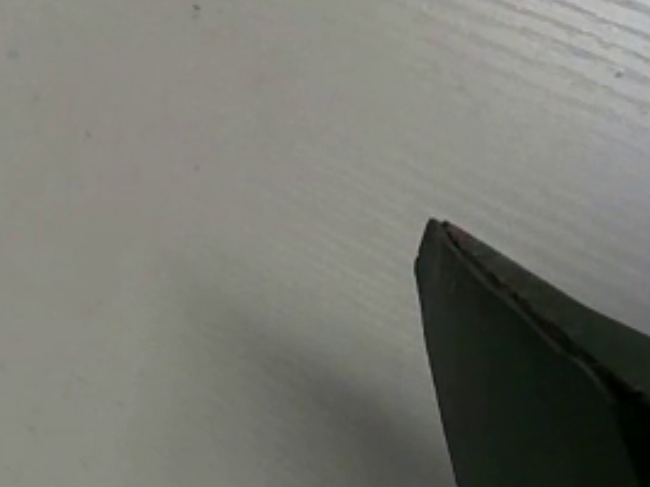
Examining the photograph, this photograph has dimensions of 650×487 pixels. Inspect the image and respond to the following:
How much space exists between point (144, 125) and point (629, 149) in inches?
5.32

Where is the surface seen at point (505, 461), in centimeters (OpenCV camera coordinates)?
(2.0, 2.5, 11.6)

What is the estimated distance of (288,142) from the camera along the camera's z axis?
264 millimetres

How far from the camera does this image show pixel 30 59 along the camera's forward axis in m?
0.298

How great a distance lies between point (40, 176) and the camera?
299 millimetres

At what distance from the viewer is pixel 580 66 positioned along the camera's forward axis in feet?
0.765

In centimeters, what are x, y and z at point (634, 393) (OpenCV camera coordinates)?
(2.7, 1.3, 8.9)

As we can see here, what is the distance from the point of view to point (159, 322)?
28.4 cm

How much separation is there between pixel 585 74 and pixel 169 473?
0.161 metres

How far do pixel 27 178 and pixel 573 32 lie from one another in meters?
0.172

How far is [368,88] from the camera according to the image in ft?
0.834

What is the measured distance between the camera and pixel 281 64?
26.4cm

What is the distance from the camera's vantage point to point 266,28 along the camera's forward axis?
10.41 inches

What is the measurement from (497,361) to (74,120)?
0.207 m

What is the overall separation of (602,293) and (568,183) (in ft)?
0.087

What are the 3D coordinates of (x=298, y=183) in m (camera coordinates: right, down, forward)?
(-0.008, -0.017, 0.264)

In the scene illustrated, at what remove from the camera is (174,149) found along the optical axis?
27.9cm
